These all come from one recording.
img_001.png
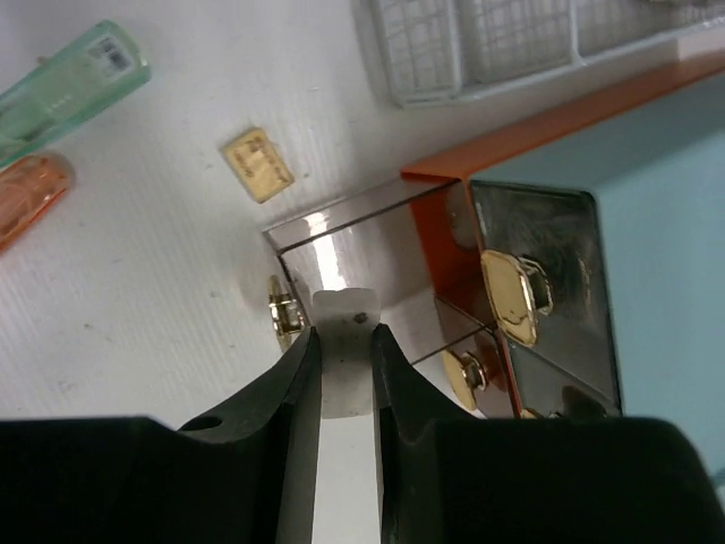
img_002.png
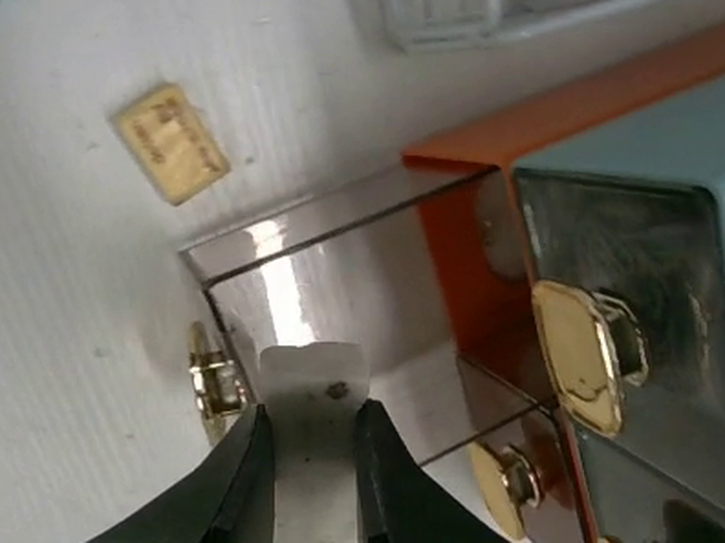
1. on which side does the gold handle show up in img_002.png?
right
